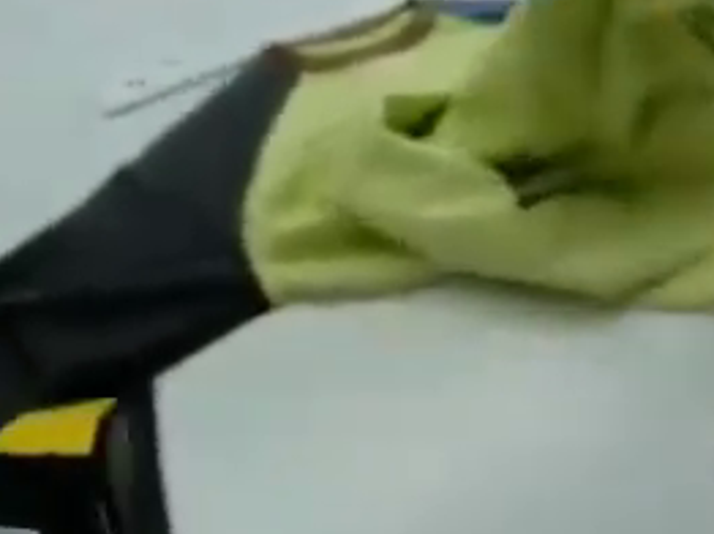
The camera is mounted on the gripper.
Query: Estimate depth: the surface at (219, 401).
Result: Somewhere near 214 millimetres.
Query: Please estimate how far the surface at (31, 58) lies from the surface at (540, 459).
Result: About 516 millimetres.
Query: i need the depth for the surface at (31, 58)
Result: 451 millimetres from the camera.
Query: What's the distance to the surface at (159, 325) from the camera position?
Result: I'd estimate 228 millimetres.
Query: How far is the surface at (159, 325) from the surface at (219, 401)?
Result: That's roughly 41 millimetres.
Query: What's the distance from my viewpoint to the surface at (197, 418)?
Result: It's about 210 millimetres away.
